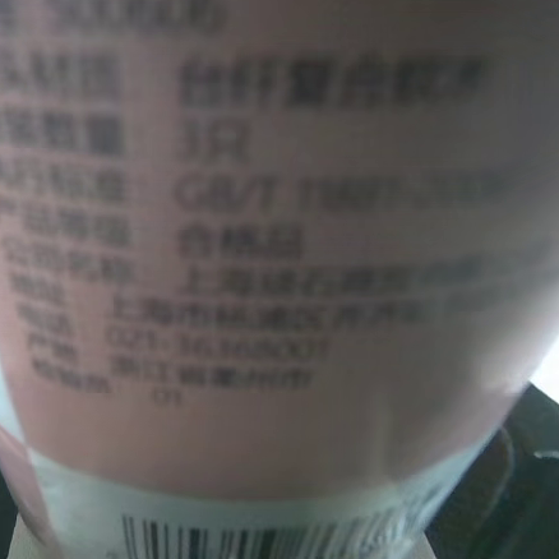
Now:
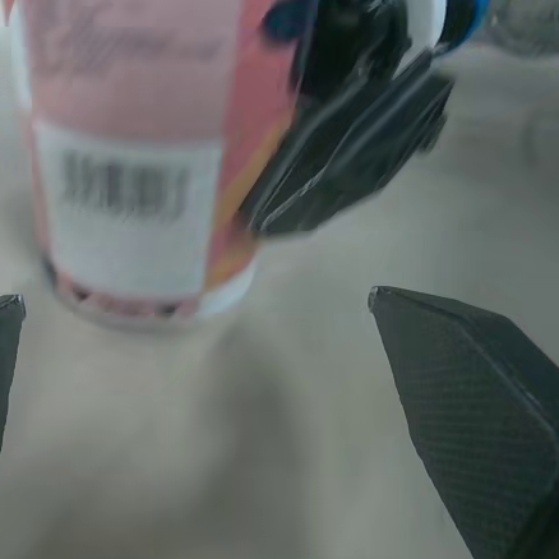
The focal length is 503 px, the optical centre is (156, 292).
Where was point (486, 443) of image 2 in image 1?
on the gripper
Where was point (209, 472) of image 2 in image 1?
out of view
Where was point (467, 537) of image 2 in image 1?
on the gripper
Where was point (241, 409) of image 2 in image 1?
out of view
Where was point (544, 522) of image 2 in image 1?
on the gripper
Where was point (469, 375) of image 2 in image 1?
on the gripper
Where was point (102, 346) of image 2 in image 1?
out of view
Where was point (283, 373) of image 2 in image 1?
out of view
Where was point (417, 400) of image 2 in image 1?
on the gripper
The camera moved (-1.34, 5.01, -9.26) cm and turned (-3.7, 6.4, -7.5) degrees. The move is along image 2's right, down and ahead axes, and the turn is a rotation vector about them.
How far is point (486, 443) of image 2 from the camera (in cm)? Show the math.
Same point in image 1: it moves with the camera, so can't triangulate
Depth ~ 6.6 cm
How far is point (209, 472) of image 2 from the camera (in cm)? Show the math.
Same point in image 1: out of view, so can't triangulate
Depth ~ 12.0 cm
